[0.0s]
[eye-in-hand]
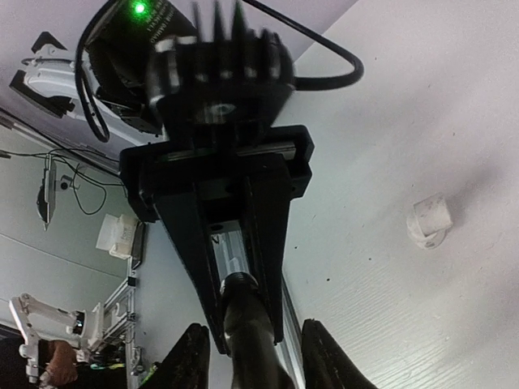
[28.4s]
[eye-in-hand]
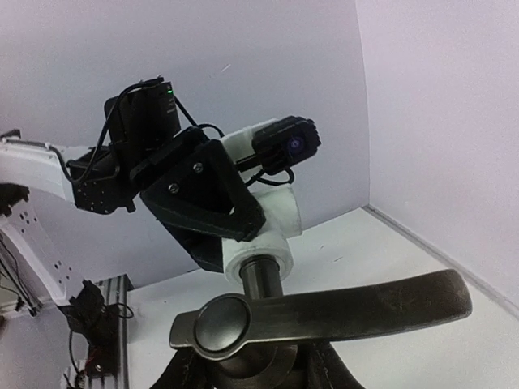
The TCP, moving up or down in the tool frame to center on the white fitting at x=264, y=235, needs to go 0.2 in up.
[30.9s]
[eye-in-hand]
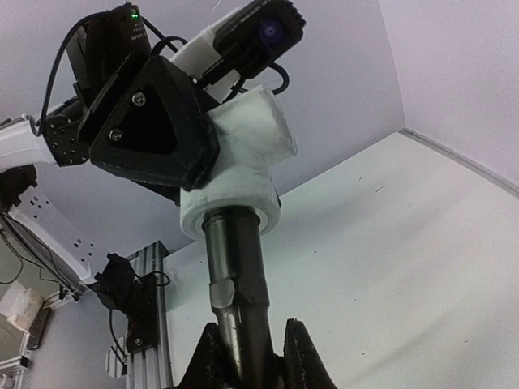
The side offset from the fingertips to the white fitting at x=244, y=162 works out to 0.2 in to the left.
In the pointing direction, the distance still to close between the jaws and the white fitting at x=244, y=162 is 1.2 in.
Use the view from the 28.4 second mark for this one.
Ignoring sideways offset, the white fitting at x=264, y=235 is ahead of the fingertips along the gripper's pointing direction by 2.2 in.
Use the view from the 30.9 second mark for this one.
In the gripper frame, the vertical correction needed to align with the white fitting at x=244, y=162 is 2.2 in up.
